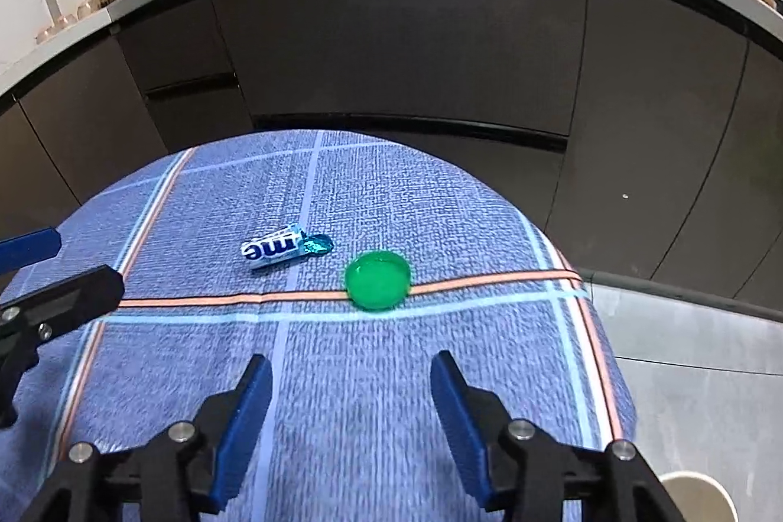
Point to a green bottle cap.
[377, 280]

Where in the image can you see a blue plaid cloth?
[352, 466]

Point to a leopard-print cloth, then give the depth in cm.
I can't spot any leopard-print cloth.

